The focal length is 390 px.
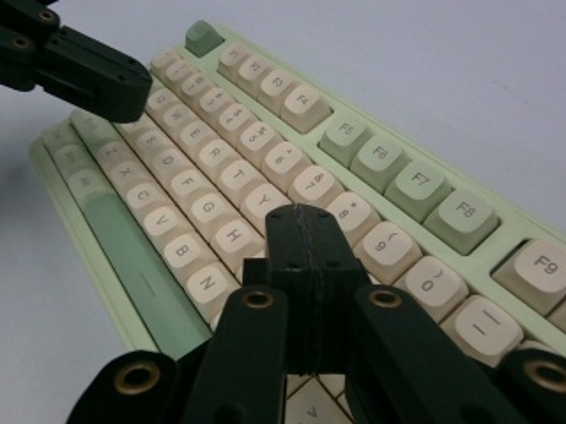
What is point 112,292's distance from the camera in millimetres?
152

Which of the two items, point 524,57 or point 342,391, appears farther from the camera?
point 524,57

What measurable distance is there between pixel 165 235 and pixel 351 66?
0.165 metres

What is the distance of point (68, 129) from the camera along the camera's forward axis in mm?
210

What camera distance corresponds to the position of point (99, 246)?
6.46 inches

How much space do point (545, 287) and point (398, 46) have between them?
18.6cm

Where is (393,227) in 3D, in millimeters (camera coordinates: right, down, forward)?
(38, 5, 137)

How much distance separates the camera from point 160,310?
0.139 metres

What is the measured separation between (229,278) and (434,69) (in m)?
0.180

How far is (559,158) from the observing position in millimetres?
186

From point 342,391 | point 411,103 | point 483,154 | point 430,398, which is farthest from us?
point 411,103

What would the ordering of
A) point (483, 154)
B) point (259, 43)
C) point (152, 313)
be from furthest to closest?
point (259, 43)
point (483, 154)
point (152, 313)

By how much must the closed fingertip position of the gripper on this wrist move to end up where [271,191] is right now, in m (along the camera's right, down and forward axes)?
(-0.008, -0.015, 0.046)

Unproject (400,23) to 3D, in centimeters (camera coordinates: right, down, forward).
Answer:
(8.0, -12.8, 26.5)

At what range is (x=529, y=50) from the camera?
231 mm

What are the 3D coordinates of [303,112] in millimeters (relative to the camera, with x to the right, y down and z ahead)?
(9, -45, 174)

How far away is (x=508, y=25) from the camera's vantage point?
0.246 meters

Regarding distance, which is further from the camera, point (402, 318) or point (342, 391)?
point (342, 391)

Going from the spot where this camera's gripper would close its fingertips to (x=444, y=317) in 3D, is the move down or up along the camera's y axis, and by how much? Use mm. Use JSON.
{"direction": "down", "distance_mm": 26}

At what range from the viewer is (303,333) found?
77mm

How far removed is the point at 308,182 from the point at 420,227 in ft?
0.148

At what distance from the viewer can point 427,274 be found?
0.126 m

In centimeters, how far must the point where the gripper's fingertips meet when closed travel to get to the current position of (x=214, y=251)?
5.2

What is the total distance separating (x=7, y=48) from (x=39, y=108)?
0.541ft

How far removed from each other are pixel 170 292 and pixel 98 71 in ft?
0.293

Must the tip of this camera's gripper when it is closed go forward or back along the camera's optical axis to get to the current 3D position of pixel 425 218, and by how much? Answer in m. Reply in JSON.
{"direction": "forward", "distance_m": 0.029}

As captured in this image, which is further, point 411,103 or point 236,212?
point 411,103
